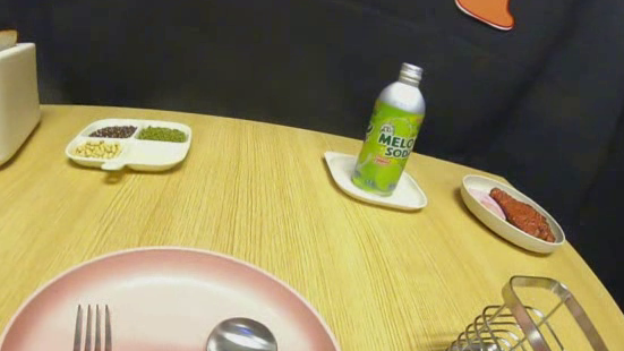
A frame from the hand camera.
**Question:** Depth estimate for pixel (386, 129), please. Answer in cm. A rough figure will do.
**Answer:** 44

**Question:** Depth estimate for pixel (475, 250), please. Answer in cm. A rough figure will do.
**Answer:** 43

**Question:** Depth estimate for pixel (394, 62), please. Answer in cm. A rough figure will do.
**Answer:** 72

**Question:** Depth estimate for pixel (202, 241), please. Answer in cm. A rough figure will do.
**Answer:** 31

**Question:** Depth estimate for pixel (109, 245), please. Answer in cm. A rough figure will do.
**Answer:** 27

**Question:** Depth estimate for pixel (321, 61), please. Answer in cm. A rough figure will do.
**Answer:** 70

